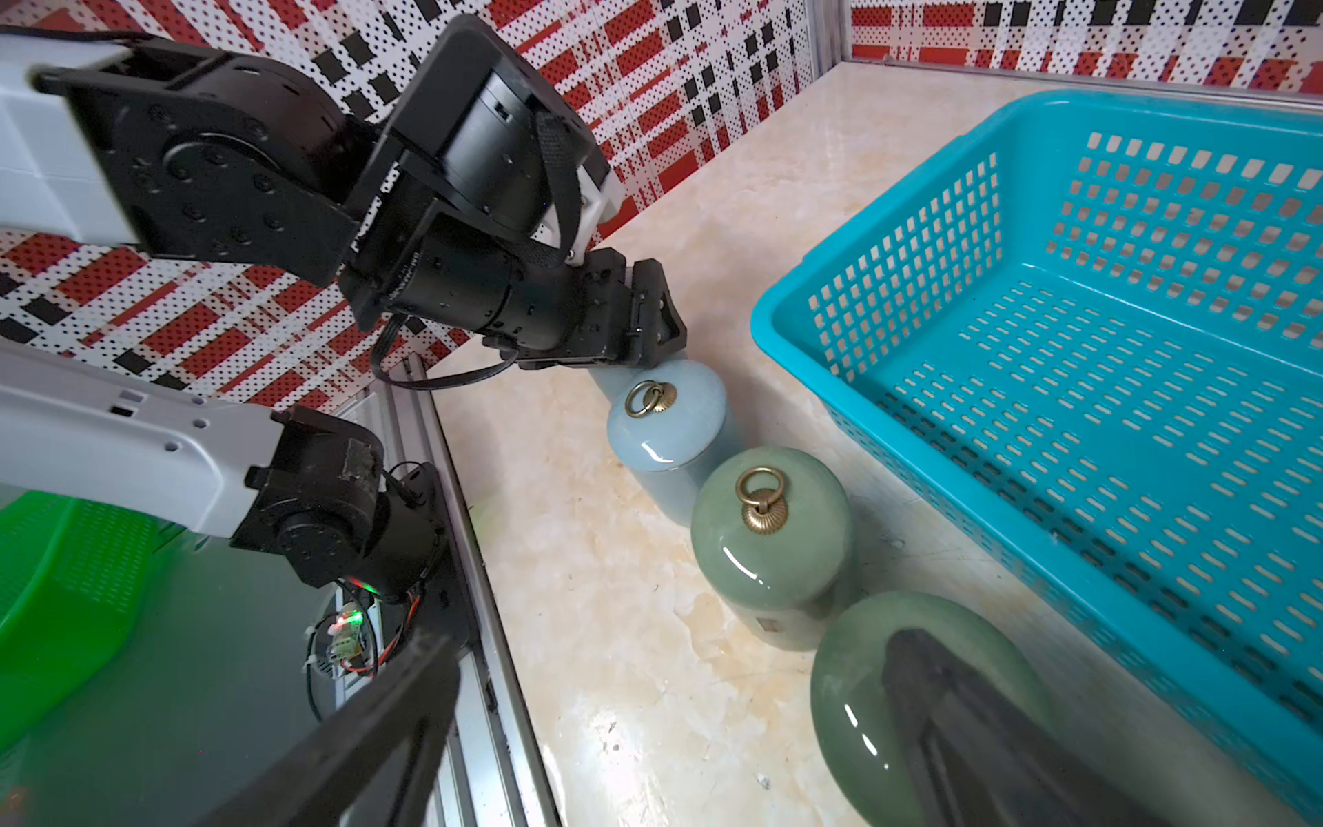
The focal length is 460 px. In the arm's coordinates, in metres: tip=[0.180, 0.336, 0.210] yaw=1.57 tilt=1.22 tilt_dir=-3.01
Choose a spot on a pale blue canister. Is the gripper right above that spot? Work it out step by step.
Pale blue canister: at (665, 429)
Going straight down, the gripper lands at: (797, 784)
Offset right in the image ≈ -0.038 m
Offset up in the image ≈ 0.154 m
Image right, in the arm's axes = (cos(yaw), sin(yaw)) = (cos(1.57), sin(1.57)) = (0.001, 1.000)
Image up, in the arm's axes = (-sin(yaw), cos(yaw)) = (-1.000, 0.001)
Move = offset right × image right + offset up × image up = -0.038 × (0.001, 1.000) + 0.154 × (-1.000, 0.001) = (-0.154, -0.038) m
Target = tip + move = (0.180, 0.336) + (-0.154, -0.038) = (0.026, 0.298) m
Length of the move = √((-0.154)² + (-0.038)²) = 0.159 m
Lined up (within 0.02 m)? 0.159 ≥ 0.02, so no
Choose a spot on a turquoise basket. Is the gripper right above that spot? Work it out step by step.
Turquoise basket: at (1073, 343)
Going straight down, the gripper lands at: (797, 784)
Offset right in the image ≈ 0.230 m
Offset up in the image ≈ 0.220 m
Image right, in the arm's axes = (cos(yaw), sin(yaw)) = (cos(1.57), sin(1.57)) = (0.001, 1.000)
Image up, in the arm's axes = (-sin(yaw), cos(yaw)) = (-1.000, 0.001)
Move = offset right × image right + offset up × image up = 0.230 × (0.001, 1.000) + 0.220 × (-1.000, 0.001) = (-0.220, 0.230) m
Target = tip + move = (0.180, 0.336) + (-0.220, 0.230) = (-0.040, 0.566) m
Length of the move = √((-0.220)² + 0.230²) = 0.318 m
Lined up (within 0.02 m)? 0.318 ≥ 0.02, so no
